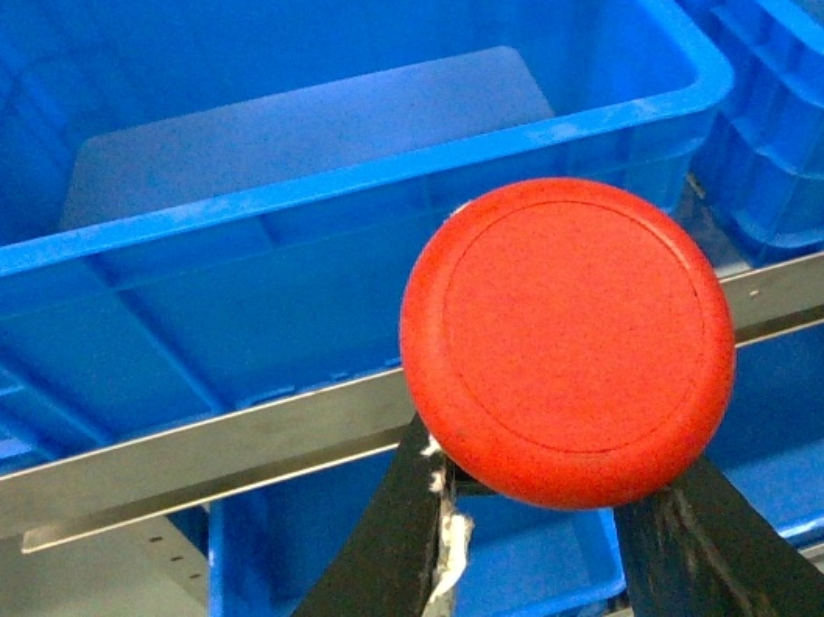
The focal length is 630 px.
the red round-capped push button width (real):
3.5 centimetres.
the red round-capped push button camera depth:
6.4 centimetres.
